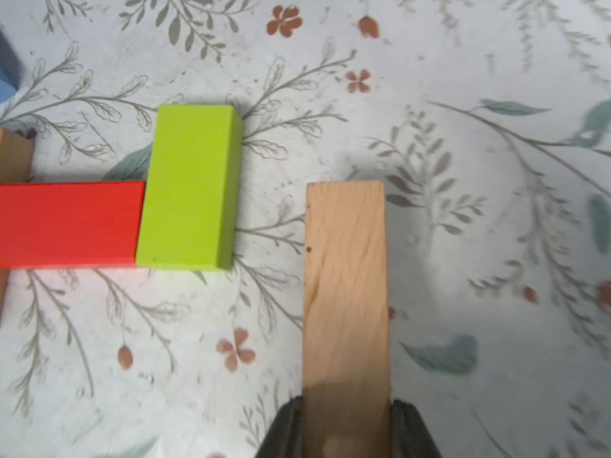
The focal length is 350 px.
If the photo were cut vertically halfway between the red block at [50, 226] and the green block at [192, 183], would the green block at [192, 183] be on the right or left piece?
right
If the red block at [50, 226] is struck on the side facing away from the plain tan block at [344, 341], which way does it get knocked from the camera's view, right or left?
right
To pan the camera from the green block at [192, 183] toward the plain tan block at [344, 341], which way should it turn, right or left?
right
